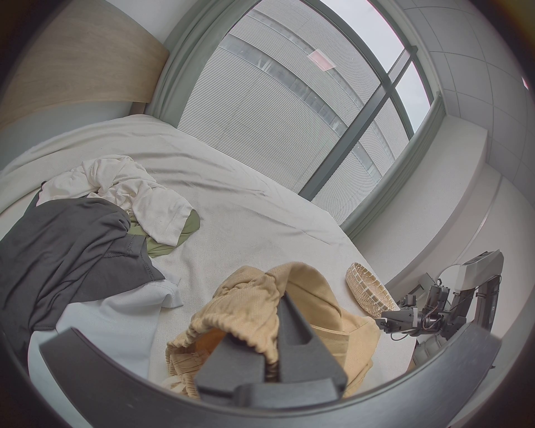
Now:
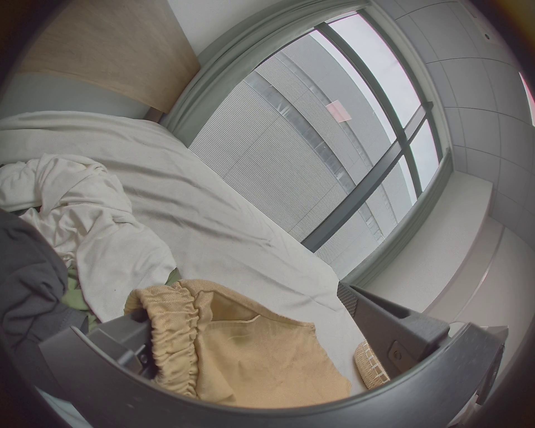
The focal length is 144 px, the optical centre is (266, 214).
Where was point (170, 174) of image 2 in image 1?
[171, 153]
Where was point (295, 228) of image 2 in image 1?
[290, 180]
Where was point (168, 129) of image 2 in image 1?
[155, 116]
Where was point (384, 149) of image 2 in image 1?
[371, 92]
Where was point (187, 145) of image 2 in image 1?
[176, 126]
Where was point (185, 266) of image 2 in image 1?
[199, 209]
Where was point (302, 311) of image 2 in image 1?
[294, 240]
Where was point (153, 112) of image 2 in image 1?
[137, 106]
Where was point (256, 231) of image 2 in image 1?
[250, 185]
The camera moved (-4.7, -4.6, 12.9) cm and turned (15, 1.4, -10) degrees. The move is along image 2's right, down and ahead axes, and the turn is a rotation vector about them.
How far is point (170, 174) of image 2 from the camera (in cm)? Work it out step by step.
In image 1: (171, 153)
Lens distortion: too large to triangulate
Depth by eye: about 41.9 cm
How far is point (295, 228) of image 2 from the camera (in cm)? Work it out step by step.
In image 1: (290, 180)
Lens distortion: small
With the camera's turn undone = (290, 180) rotated by (-15, -1.4, 10) degrees = (288, 222)
Parallax in x = 288 - 295 = -7 px, too small to triangulate
Depth by eye: about 131.5 cm
